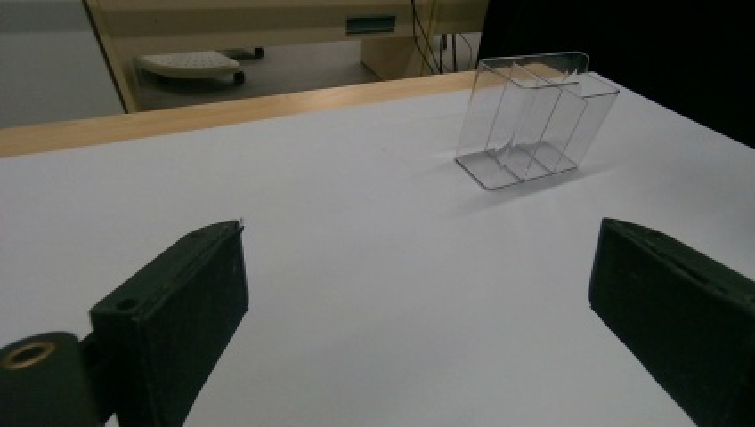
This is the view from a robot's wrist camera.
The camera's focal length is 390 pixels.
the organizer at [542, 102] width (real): 5 in
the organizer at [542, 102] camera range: 12 in
